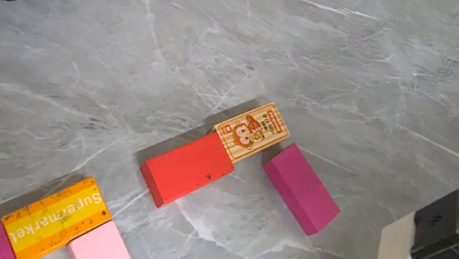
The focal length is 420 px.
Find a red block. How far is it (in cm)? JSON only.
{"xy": [187, 169], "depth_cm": 28.5}
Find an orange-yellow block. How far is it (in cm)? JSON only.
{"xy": [41, 228], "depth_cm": 24.0}
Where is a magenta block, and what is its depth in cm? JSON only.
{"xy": [299, 184], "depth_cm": 31.3}
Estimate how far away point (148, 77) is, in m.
0.317
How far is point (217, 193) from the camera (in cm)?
30.4
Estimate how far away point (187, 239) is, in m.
0.284
